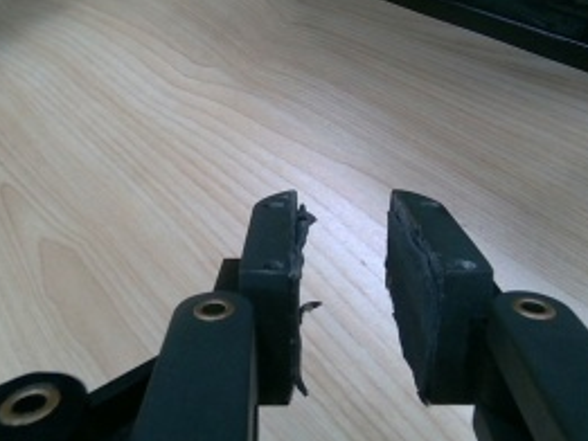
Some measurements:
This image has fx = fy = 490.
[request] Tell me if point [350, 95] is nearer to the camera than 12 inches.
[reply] yep
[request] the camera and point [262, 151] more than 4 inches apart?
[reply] yep
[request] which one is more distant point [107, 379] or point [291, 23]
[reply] point [291, 23]
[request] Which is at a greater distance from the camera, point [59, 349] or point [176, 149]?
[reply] point [176, 149]
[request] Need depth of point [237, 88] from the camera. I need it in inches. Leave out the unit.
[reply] 10.3
